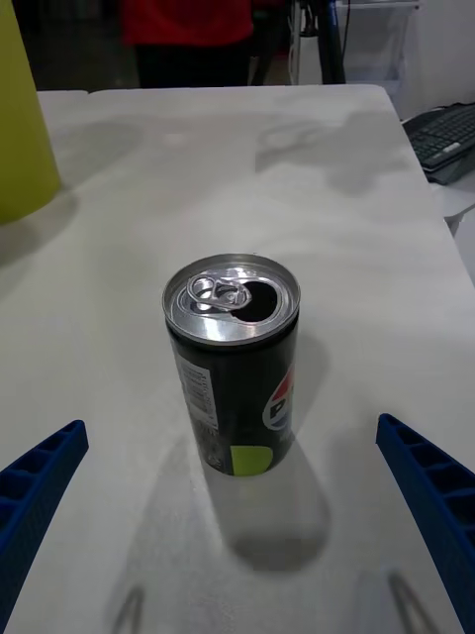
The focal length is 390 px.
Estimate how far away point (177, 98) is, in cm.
74.8
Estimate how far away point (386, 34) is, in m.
1.942
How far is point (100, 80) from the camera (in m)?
3.287
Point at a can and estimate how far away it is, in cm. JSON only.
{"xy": [233, 338], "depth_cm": 13.3}
